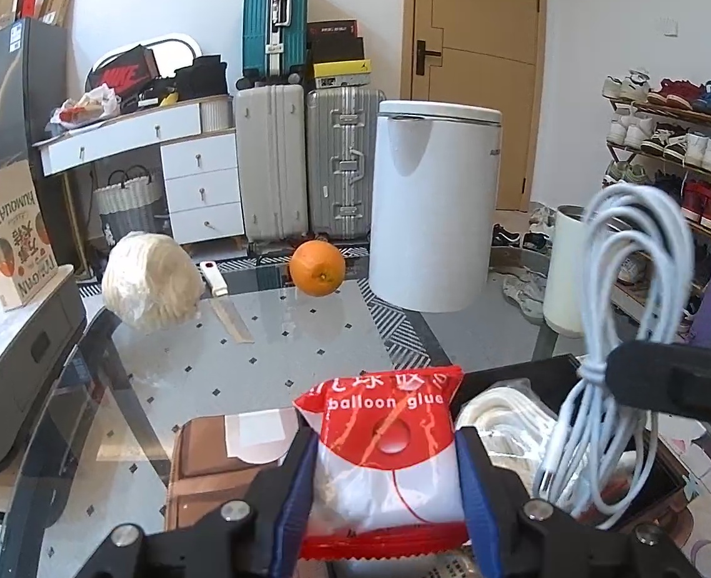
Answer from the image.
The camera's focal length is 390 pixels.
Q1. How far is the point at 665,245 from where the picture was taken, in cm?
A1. Estimated at 8.4cm.

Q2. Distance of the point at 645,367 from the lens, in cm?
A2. Maybe 8.0cm.

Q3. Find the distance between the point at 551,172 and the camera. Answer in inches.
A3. I'd say 85.6in.

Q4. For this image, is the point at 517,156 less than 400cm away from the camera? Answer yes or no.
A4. yes

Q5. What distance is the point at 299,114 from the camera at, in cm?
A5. Close to 152.3cm.

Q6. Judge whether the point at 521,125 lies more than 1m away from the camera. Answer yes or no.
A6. yes

